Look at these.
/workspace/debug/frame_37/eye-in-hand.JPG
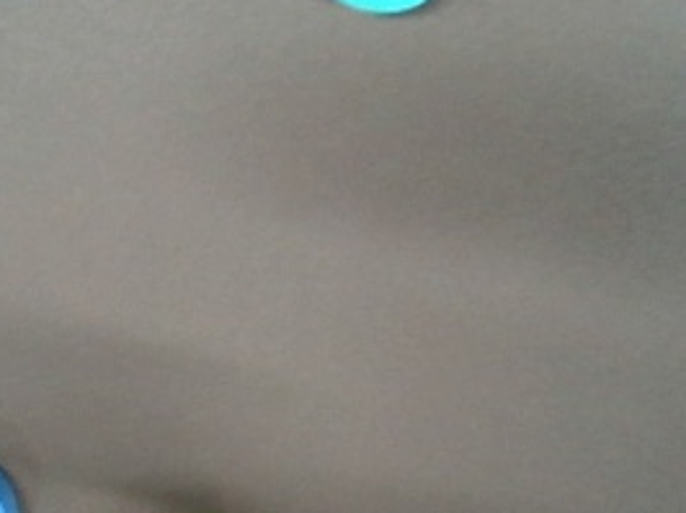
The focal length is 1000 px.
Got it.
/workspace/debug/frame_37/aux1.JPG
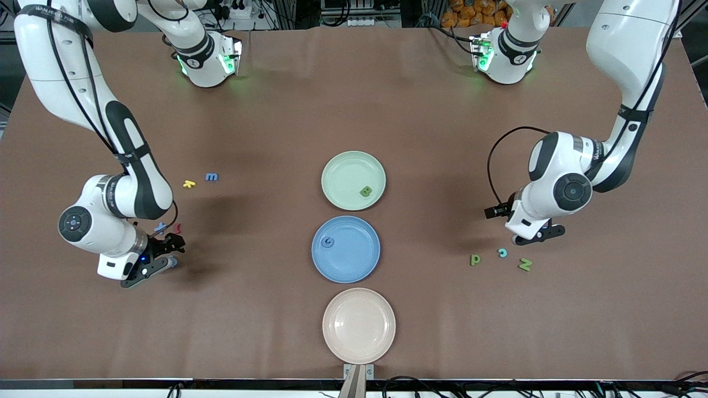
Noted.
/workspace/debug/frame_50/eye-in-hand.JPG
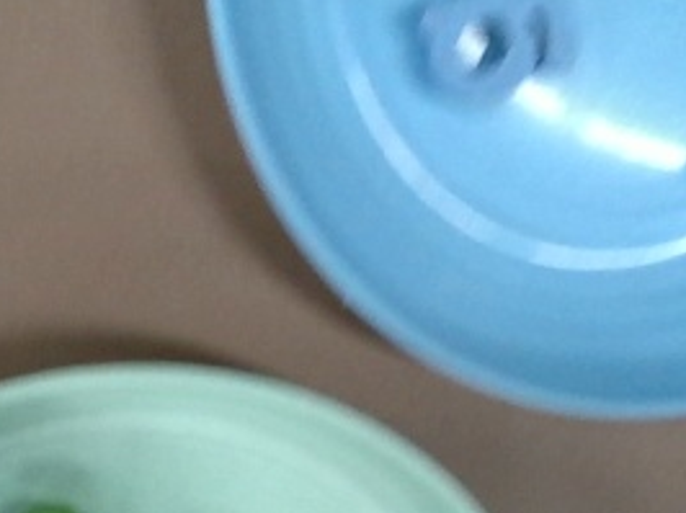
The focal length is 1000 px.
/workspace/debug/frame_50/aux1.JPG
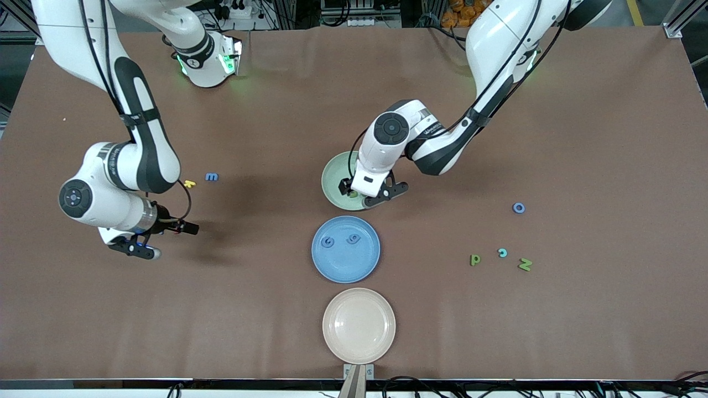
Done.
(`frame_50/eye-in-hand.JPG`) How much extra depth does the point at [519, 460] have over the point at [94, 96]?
Approx. 3.7 cm.
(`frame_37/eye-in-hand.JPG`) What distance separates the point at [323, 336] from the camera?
Approx. 20.5 cm.
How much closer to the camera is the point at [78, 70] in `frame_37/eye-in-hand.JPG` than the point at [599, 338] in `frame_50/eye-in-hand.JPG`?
3.3 cm.
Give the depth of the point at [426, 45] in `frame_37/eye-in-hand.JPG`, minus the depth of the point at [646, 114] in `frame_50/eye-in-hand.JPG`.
-3.6 cm.
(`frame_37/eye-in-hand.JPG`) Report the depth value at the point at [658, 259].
Approx. 20.1 cm.
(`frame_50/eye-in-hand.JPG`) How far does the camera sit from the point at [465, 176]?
Approx. 21.6 cm.
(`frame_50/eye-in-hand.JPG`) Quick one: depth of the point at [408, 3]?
Approx. 20.8 cm.
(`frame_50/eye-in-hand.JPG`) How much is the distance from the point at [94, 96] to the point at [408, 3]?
Approx. 6.6 cm.
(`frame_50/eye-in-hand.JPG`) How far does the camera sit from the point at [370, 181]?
Approx. 20.4 cm.
